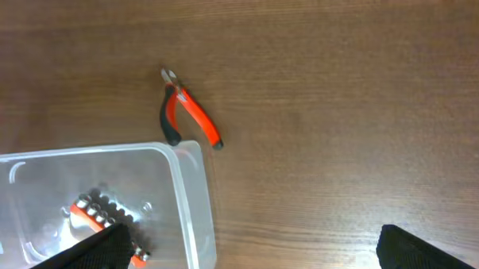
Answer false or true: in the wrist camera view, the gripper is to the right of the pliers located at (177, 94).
True
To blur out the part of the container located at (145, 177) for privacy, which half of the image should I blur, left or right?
Left
